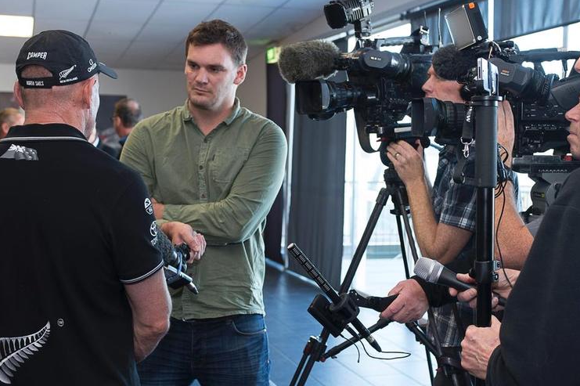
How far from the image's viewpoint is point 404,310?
5.66 ft

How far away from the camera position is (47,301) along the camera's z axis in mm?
1259

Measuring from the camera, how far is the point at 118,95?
12.3 metres

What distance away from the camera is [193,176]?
2.07 metres

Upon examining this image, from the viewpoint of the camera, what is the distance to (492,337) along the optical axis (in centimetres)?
120

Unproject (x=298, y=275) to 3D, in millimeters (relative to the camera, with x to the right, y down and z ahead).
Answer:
(95, 898, 8133)

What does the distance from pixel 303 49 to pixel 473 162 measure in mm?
771

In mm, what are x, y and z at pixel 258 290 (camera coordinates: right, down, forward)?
(-86, 267, 2051)

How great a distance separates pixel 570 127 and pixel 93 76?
0.98 meters

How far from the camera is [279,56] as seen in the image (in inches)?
82.3

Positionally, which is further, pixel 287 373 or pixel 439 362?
pixel 287 373

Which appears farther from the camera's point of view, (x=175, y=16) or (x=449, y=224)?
(x=175, y=16)

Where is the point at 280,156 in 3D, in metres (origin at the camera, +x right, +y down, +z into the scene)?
(-0.03, -0.10, 2.11)

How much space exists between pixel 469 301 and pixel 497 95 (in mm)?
410

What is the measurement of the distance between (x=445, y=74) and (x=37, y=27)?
7.74 m

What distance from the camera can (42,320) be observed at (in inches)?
49.7

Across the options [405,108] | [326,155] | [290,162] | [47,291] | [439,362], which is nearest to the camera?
[47,291]

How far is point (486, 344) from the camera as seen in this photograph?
3.91 ft

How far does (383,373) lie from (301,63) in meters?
2.85

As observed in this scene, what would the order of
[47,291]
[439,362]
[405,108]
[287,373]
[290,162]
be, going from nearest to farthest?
[47,291]
[439,362]
[405,108]
[287,373]
[290,162]

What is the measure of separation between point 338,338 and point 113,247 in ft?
14.4

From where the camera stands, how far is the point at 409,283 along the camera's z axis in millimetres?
1744

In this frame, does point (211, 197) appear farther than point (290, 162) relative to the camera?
No
